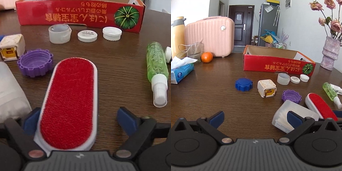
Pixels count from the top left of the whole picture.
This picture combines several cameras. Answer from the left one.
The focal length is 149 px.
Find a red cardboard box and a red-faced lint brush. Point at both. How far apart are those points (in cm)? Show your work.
Red cardboard box: at (80, 14), depth ≈ 33.2 cm
Red-faced lint brush: at (69, 101), depth ≈ 13.4 cm
Gap across the image ≈ 16.7 cm
Depth gap = 33.2 − 13.4 = 19.8 cm
Total distance = √(gap across the image² + depth gap²) = √(16.7² + 19.8²) = 25.9 cm
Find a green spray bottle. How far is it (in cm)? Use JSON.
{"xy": [157, 68], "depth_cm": 18.6}
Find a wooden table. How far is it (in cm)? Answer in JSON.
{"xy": [120, 67], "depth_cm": 23.1}
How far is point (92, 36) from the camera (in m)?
0.294
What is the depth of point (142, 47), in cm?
28.0
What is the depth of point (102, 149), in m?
0.131
